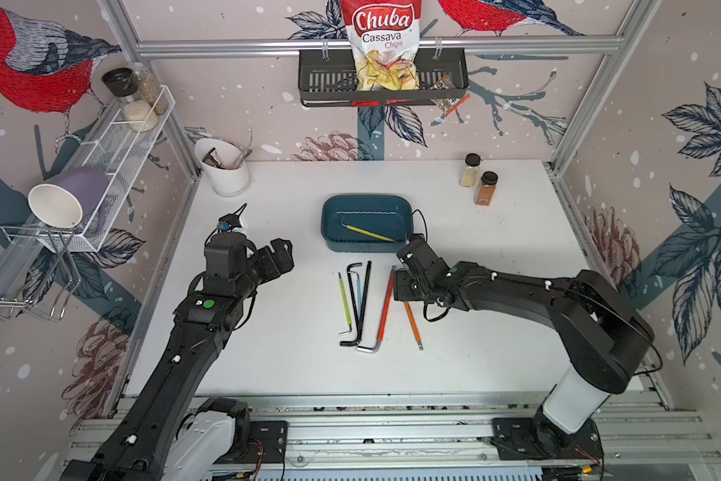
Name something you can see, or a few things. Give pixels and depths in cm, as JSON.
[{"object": "yellow sleeved hex key", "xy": [341, 218], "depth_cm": 109.2}, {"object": "red sleeved hex key", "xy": [383, 316], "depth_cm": 91.3}, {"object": "long black hex key", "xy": [369, 264], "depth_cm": 100.3}, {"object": "pale spice jar", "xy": [469, 177], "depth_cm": 115.9}, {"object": "teal plastic storage box", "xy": [348, 222], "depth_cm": 109.8}, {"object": "brown spice jar", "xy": [484, 196], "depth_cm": 110.1}]
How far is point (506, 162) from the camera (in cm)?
125.2
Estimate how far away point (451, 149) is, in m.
1.244
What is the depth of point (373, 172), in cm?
123.1
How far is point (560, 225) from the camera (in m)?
1.088
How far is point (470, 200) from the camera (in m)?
1.138
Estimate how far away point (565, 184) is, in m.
1.250
